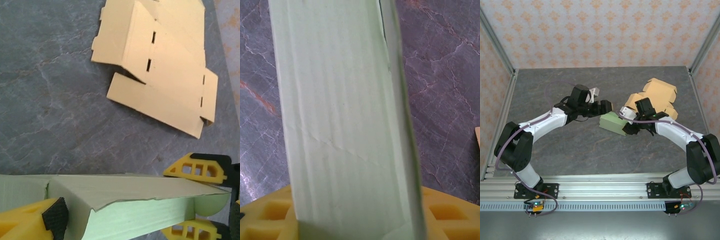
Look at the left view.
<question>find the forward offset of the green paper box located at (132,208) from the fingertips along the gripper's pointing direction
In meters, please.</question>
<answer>0.033</answer>
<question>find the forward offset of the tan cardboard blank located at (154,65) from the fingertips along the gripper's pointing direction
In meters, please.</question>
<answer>0.245</answer>
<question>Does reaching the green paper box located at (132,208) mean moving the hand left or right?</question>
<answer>left</answer>
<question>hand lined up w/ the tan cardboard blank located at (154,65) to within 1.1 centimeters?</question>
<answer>no</answer>
